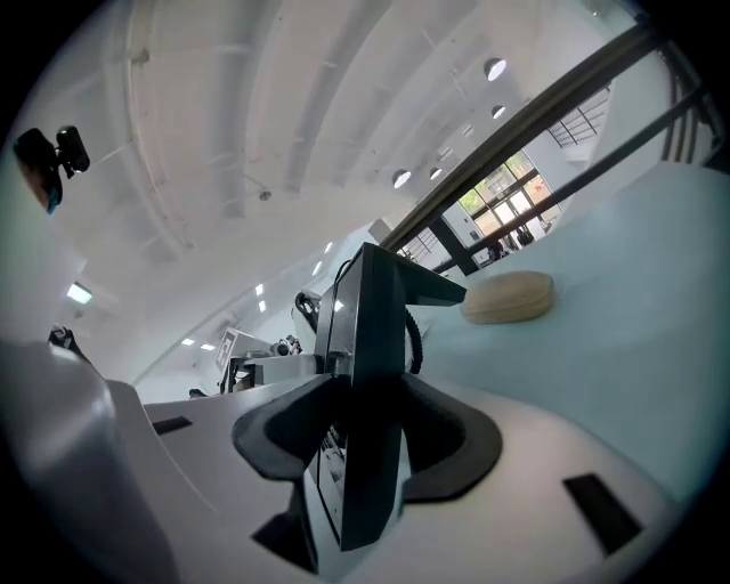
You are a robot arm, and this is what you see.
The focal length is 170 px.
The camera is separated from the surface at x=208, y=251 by 241.7 cm.
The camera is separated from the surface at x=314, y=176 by 357.3 cm.
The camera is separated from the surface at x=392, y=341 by 9.8 cm.
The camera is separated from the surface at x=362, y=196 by 480.4 cm.
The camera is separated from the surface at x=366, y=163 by 415.7 cm.
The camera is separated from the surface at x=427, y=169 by 517.9 cm.
